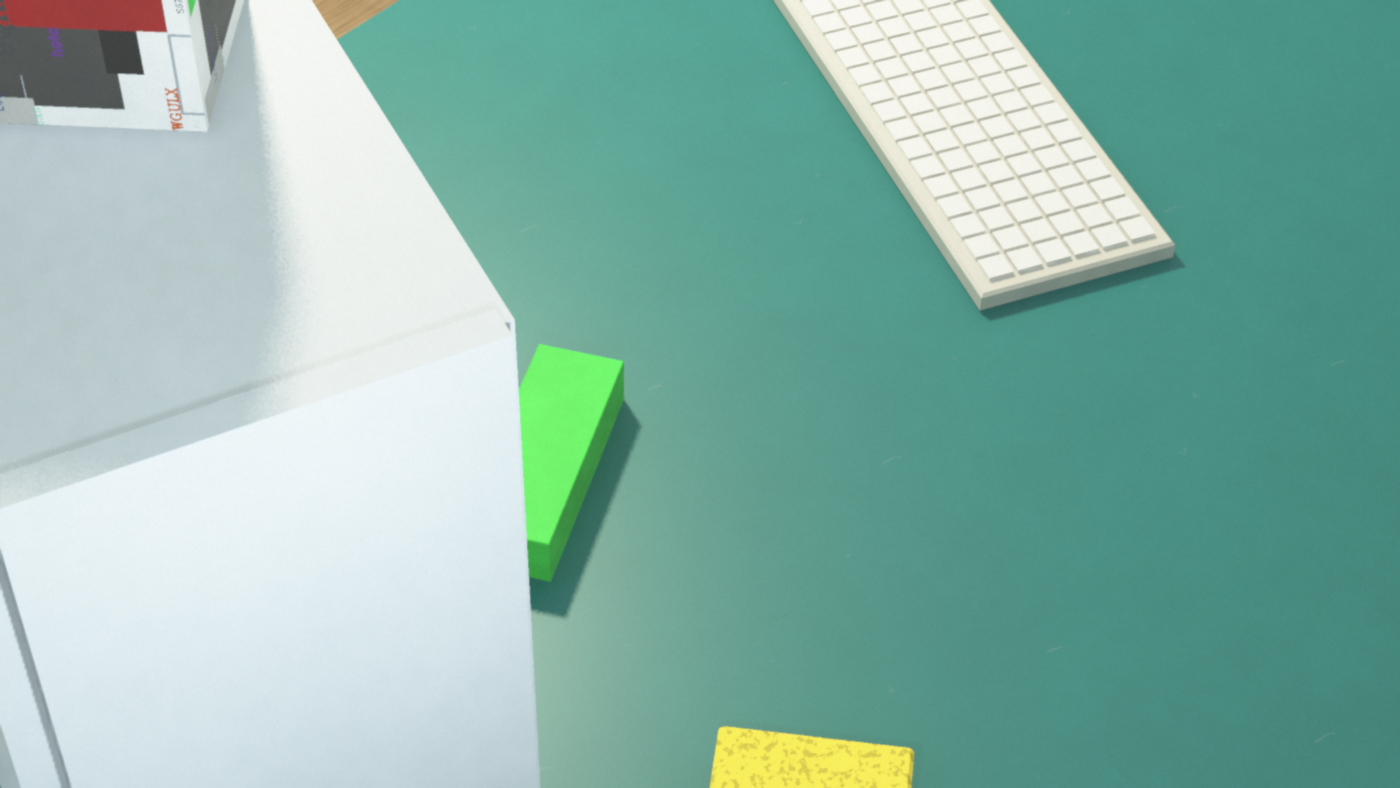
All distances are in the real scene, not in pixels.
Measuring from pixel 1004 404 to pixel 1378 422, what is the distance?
0.699ft

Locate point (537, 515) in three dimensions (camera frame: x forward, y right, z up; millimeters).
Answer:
(1310, -86, -64)

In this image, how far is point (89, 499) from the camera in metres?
0.704

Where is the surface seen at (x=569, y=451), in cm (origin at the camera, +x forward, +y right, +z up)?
(134.1, -7.1, -3.1)

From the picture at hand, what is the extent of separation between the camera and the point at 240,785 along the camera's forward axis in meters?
0.828

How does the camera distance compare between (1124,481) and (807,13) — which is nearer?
(1124,481)

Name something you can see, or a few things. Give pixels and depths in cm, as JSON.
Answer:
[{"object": "block", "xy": [562, 443], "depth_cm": 134.5}]

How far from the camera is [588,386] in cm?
137.5

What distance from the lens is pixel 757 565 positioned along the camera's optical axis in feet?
4.362

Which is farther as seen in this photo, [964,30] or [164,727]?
[964,30]

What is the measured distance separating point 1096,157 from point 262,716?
0.868 m

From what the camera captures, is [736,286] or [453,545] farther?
[736,286]

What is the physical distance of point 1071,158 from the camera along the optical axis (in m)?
1.535

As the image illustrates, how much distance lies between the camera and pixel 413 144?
1560 mm

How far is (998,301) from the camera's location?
1.464 m

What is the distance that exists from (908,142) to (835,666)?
400mm

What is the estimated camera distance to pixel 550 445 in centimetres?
134.4

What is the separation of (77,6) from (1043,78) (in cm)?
92.9
